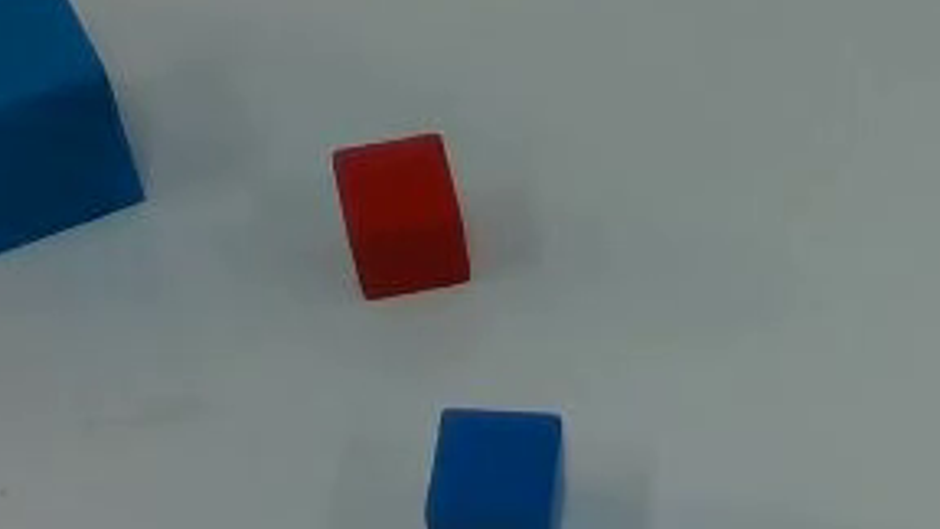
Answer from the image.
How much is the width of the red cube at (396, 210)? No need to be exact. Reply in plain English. That'd be about 1 inch.
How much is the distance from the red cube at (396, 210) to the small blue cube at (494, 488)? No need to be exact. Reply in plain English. It comes to 4 inches.
